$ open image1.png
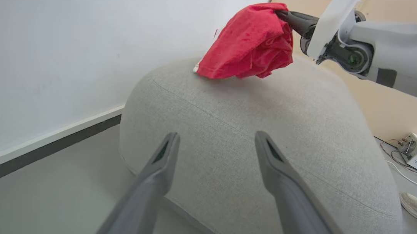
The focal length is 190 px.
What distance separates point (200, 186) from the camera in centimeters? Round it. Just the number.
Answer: 33
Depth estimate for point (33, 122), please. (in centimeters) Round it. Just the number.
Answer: 44
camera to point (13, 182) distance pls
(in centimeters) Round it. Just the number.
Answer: 42
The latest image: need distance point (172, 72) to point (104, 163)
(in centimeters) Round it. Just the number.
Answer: 36
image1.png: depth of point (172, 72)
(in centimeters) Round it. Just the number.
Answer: 38
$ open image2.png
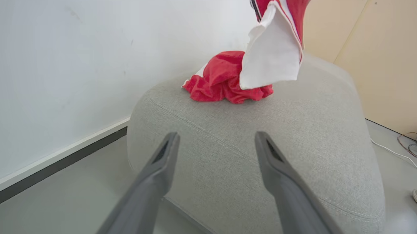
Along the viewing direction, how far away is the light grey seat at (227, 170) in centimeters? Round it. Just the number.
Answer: 33
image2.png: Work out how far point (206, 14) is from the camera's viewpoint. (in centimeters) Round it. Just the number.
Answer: 83
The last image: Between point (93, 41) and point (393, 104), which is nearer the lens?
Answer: point (93, 41)
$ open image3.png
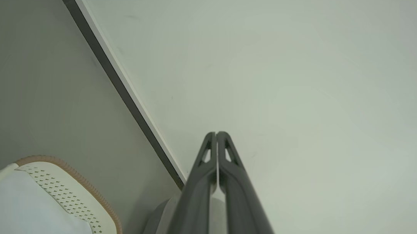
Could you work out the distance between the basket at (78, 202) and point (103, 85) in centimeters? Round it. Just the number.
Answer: 41
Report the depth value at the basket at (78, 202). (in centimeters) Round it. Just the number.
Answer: 41
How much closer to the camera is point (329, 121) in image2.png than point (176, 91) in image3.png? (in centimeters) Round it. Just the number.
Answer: 27
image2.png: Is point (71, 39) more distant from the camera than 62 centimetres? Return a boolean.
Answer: False
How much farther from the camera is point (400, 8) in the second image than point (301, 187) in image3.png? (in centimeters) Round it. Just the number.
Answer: 24
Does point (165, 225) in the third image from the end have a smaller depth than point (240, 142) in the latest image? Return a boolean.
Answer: True
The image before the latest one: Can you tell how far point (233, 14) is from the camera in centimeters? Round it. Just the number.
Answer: 102
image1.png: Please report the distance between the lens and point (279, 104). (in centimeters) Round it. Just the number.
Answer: 37
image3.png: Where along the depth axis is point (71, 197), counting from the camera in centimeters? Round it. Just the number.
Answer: 40
